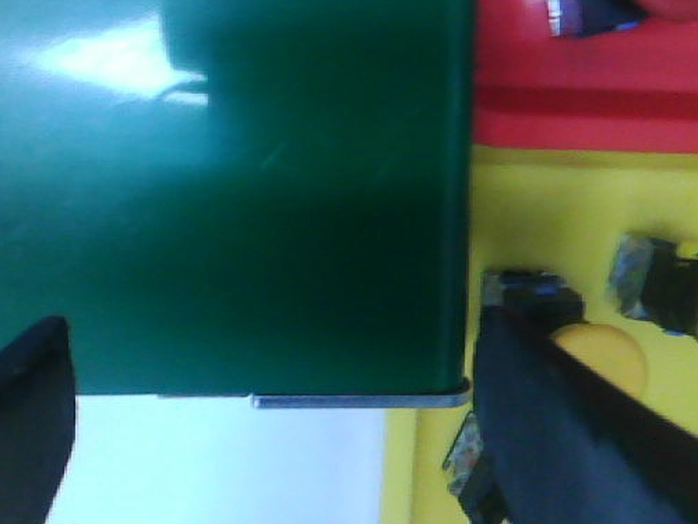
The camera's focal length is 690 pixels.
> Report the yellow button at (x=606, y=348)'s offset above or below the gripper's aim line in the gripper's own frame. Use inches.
You'd move 2.7 in down.
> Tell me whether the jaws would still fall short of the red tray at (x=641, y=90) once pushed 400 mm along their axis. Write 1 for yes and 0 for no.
0
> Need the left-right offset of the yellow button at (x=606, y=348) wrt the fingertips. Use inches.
Should be 4.4 in right.
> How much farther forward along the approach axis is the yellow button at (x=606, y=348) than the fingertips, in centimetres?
10.6 cm from the fingertips.
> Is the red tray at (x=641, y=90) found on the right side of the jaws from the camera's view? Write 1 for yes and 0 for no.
1
